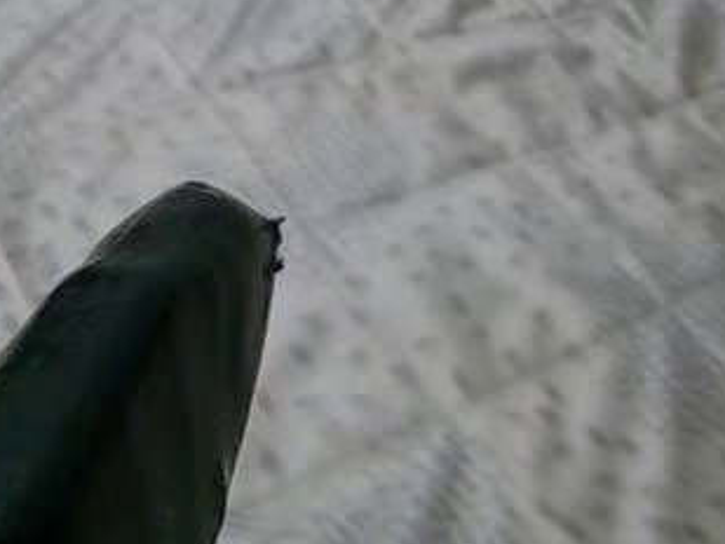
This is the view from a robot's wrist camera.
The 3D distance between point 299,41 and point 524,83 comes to 4.2 inches.
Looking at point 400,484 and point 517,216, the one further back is point 517,216.
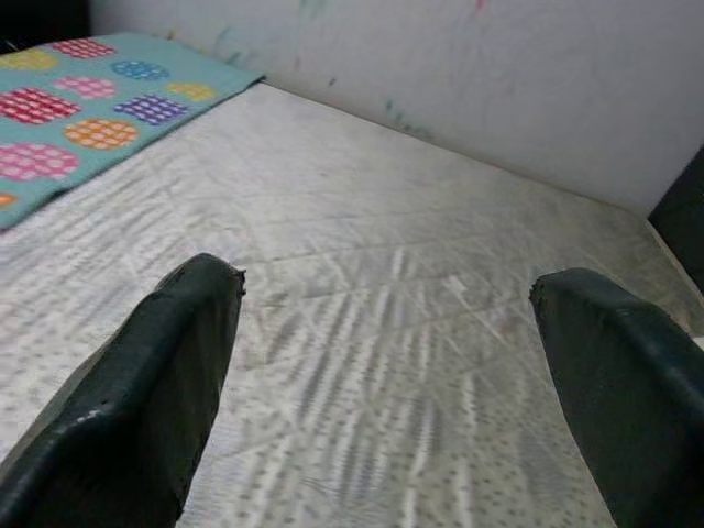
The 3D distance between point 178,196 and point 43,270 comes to 10.0 inches.
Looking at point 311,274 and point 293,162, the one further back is point 293,162.
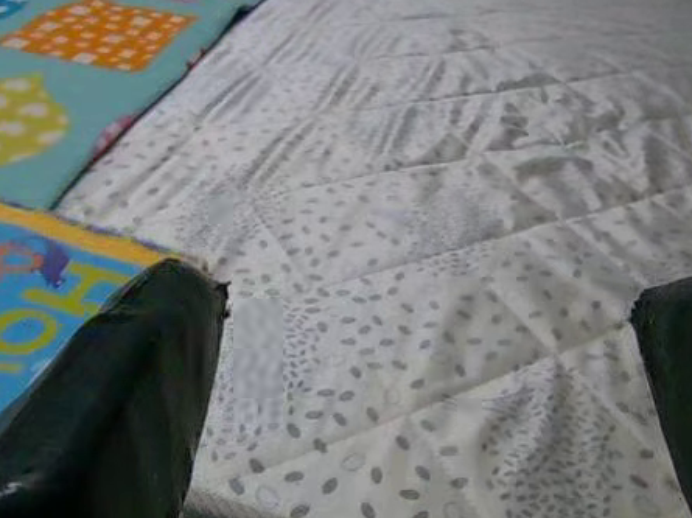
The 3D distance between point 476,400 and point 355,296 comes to 3.6 inches.
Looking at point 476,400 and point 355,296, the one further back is point 355,296.
